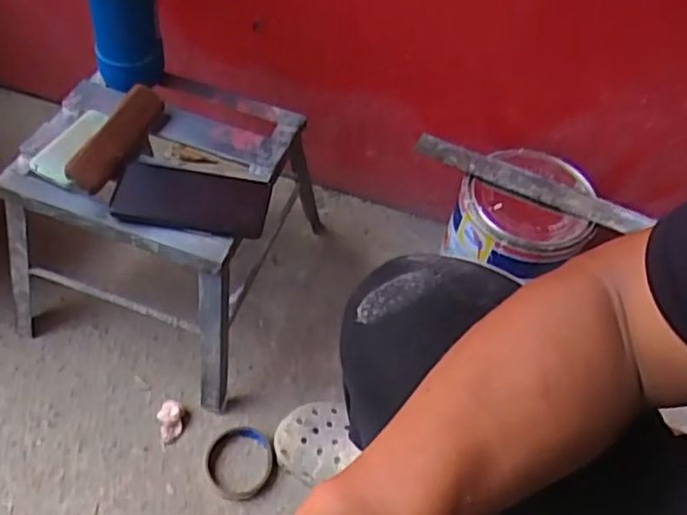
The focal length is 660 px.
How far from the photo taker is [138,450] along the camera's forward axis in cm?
78.1

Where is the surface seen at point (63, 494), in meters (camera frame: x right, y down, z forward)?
(-0.326, 0.276, 0.739)

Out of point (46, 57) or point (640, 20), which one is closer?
point (640, 20)

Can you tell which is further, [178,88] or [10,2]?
[10,2]

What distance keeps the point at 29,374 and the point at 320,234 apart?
0.47 meters

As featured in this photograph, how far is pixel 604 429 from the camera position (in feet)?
1.10

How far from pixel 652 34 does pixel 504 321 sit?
20.38 inches

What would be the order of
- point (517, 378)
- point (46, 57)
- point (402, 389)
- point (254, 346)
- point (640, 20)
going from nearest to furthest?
1. point (517, 378)
2. point (402, 389)
3. point (640, 20)
4. point (254, 346)
5. point (46, 57)

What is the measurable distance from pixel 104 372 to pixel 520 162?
0.61 meters

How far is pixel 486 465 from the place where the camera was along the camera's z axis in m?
0.30

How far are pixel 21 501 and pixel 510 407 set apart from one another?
64.4cm

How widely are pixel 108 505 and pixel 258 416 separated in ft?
0.67

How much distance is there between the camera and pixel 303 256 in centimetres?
101.1

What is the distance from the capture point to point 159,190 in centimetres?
69.9

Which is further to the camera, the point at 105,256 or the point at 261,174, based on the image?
the point at 105,256

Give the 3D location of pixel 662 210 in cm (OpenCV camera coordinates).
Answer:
(41.4, -6.1, 89.7)

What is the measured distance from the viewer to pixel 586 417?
0.33 meters

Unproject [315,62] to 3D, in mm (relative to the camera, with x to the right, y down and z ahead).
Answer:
(-44, -300, 1031)

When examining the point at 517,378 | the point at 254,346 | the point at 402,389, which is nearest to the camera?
the point at 517,378

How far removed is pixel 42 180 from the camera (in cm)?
69.5

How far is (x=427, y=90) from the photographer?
0.98 meters

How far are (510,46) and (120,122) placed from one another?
0.48m

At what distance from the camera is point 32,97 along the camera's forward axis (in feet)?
3.67
